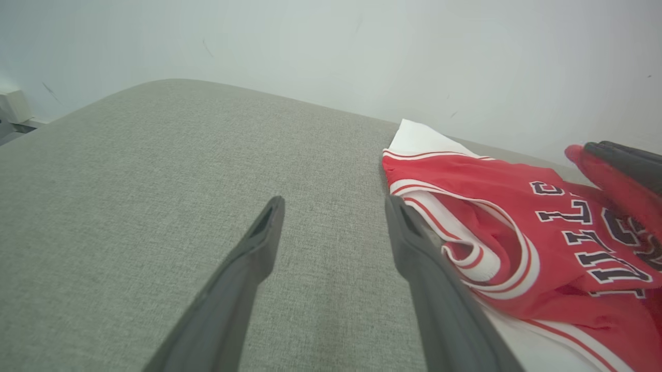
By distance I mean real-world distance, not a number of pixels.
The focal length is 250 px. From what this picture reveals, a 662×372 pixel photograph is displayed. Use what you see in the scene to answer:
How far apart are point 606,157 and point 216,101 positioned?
46.5 centimetres

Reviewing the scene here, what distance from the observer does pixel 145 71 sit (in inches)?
22.30

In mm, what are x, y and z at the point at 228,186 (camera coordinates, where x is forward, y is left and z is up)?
(217, 92, 9)

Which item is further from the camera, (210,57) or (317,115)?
(210,57)

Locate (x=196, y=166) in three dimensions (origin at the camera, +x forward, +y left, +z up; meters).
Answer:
(0.229, 0.129, 0.028)

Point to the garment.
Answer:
[517, 227]

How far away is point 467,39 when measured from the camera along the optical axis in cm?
50.1

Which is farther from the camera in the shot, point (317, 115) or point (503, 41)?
point (503, 41)

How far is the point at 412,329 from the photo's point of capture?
160mm

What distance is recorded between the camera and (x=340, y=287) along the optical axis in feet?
0.563

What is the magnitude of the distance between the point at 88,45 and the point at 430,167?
0.797 meters

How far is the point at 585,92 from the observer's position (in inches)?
21.13

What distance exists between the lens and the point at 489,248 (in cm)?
18.0

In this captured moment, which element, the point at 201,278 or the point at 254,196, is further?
the point at 254,196

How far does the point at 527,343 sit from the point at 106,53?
88.7 cm

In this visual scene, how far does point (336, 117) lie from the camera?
15.20 inches

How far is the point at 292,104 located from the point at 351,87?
0.228 metres

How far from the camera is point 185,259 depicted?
16.5cm
